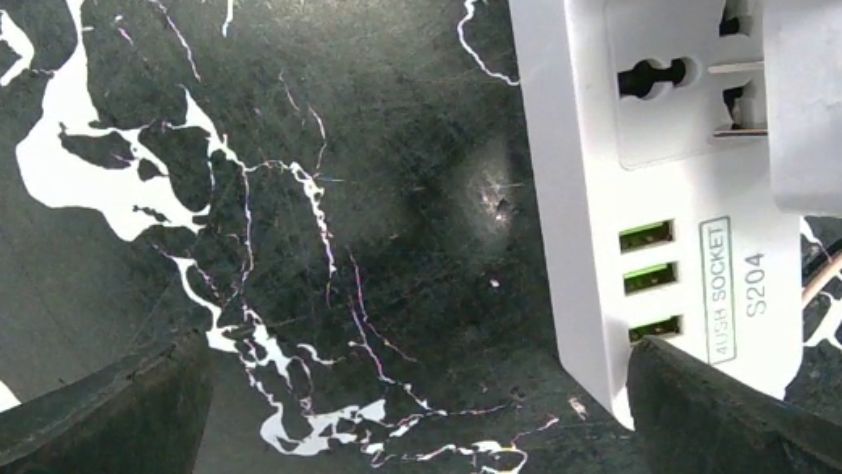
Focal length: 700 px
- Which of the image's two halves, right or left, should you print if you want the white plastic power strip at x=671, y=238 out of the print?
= left
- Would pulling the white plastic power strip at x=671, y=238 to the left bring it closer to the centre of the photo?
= yes
